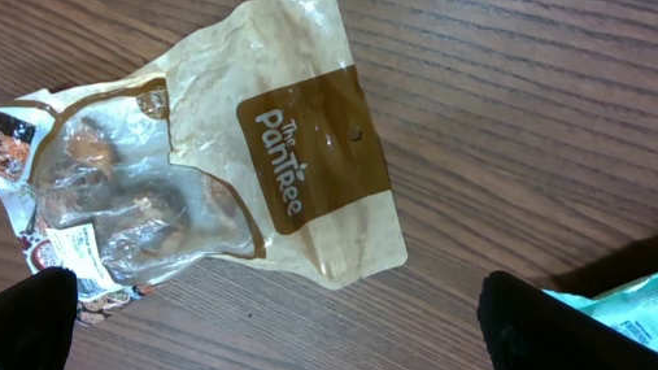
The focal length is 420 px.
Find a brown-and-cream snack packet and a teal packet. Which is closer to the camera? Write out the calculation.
Brown-and-cream snack packet: pixel (242, 178), depth: about 20.6 cm
Teal packet: pixel (649, 308), depth: about 18.5 cm
Compare the depths: 18.5 < 20.6
Closer: teal packet
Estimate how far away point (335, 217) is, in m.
0.217
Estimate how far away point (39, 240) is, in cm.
24.6
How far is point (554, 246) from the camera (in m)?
0.214
